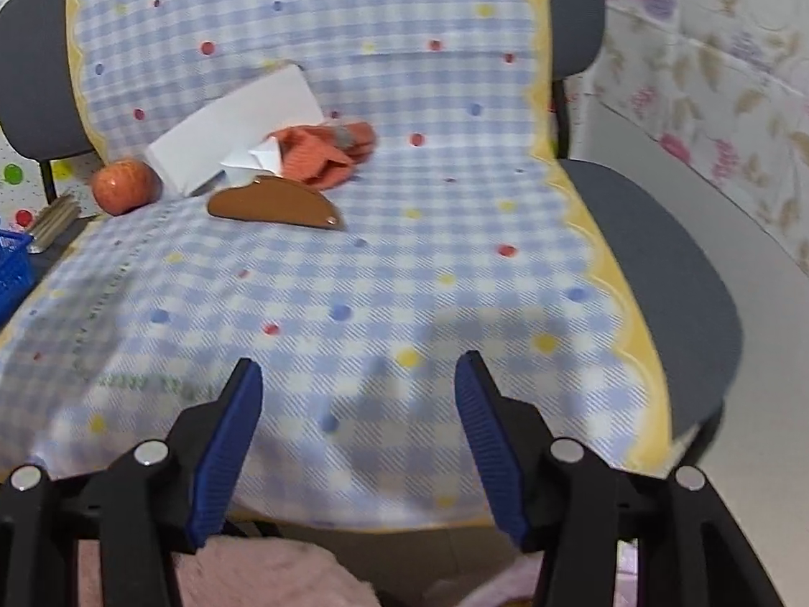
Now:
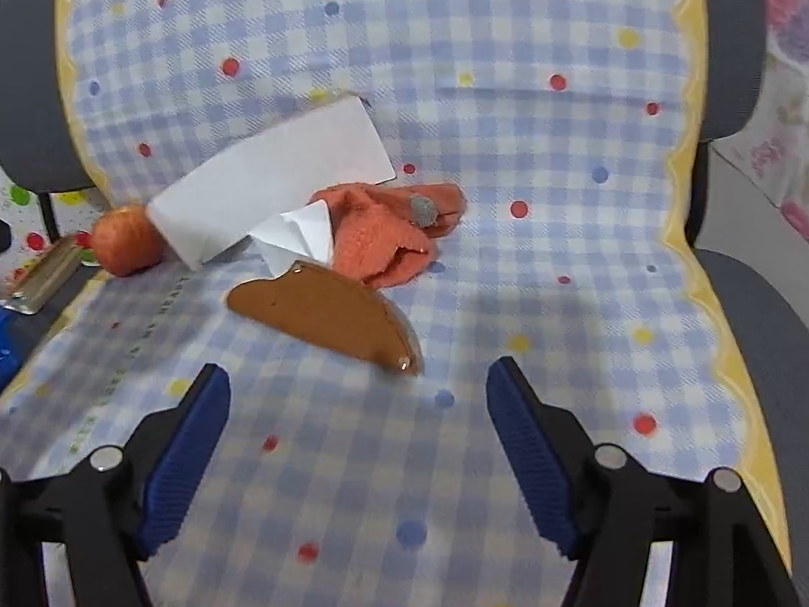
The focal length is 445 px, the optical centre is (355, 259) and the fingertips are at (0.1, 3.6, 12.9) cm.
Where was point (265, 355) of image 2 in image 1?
[236, 236]
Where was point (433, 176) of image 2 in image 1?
[351, 118]
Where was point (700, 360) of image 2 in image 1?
[553, 216]
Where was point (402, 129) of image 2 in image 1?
[327, 86]
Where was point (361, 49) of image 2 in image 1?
[297, 32]
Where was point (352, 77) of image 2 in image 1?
[292, 52]
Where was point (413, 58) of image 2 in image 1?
[333, 37]
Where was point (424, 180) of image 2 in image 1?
[344, 122]
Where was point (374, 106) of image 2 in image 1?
[307, 71]
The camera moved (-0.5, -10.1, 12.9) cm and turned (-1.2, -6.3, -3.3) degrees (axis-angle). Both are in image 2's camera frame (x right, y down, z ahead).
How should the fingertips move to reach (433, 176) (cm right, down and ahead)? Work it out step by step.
Same point in image 1: (351, 118)
Lens distortion: too large to triangulate
Depth ≈ 35.3 cm
Right of the camera ≈ 6.4 cm
Down from the camera ≈ -6.8 cm
From the fingertips = (right, down, depth) - fingertips = (6.4, -6.8, 35.3) - (0.1, 3.6, 12.9) = (6.3, -10.4, 22.4) cm
Between the fingers? no
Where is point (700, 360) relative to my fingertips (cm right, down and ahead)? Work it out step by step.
Same point in image 1: (553, 216)
Lens distortion: too large to triangulate
Depth ≈ 21.9 cm
Right of the camera ≈ 22.5 cm
Down from the camera ≈ 6.6 cm
From the fingertips = (right, down, depth) - fingertips = (22.5, 6.6, 21.9) - (0.1, 3.6, 12.9) = (22.4, 3.0, 9.0) cm
Between the fingers? no
